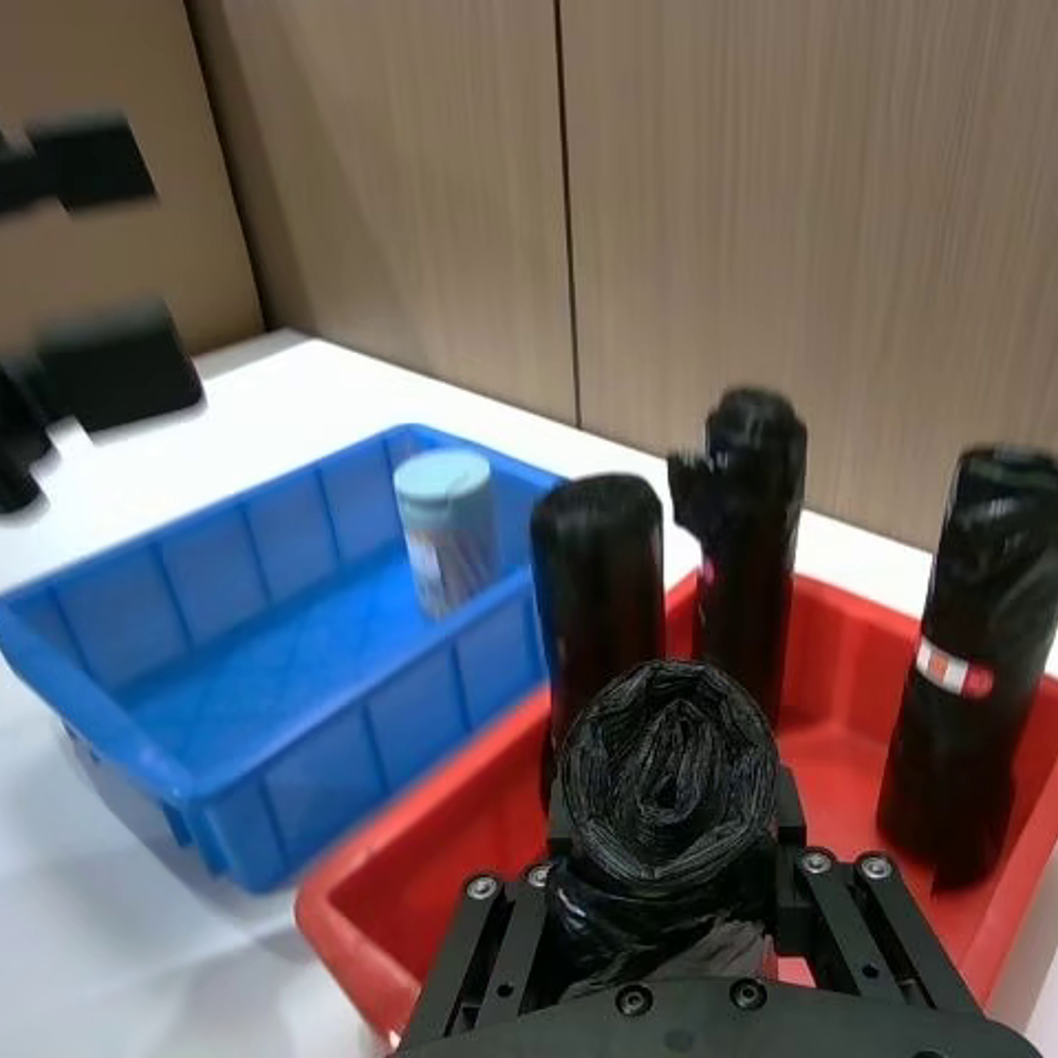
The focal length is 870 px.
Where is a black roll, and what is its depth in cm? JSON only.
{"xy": [1017, 527], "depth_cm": 27.1}
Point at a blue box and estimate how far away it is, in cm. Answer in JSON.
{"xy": [243, 660], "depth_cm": 44.3}
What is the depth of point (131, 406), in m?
0.14
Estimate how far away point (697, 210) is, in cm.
52.6
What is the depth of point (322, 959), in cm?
24.5
